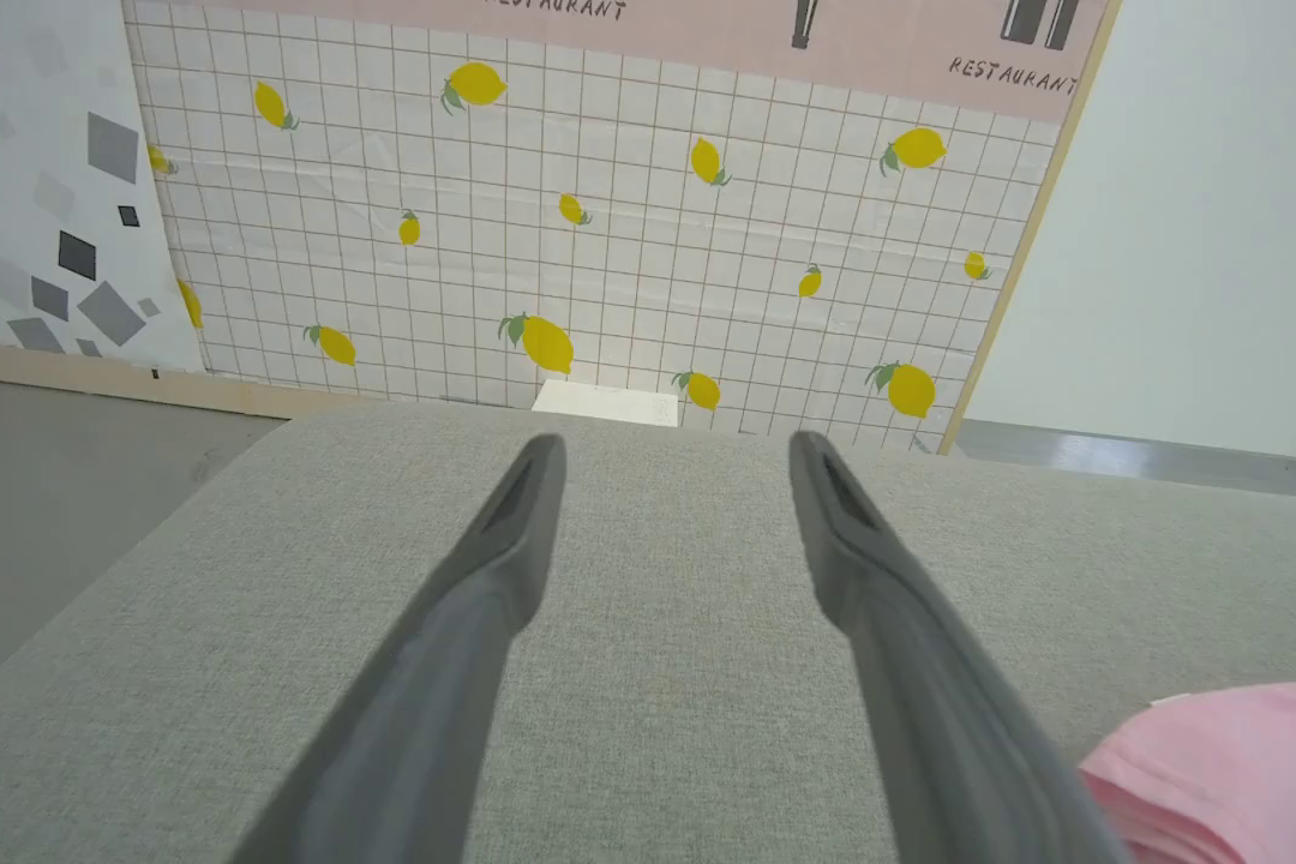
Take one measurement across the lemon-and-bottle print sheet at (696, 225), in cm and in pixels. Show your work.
Real size ~ 125.7 cm
Edge pixels: (166, 225), (1024, 225)
Apparent size = 1024 - 166 = 858 px
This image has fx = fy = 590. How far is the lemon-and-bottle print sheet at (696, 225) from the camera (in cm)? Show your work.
Depth = focal length * real size / apparent size = 590 * 125.7 / 858 = 86.4 cm
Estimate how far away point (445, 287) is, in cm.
89.1
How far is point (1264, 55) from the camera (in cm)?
84.0
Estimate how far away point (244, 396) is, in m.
0.999
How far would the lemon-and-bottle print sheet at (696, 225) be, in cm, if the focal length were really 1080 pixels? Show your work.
Depth = focal length * real size / apparent size = 1080 * 125.7 / 858 = 158.2 cm
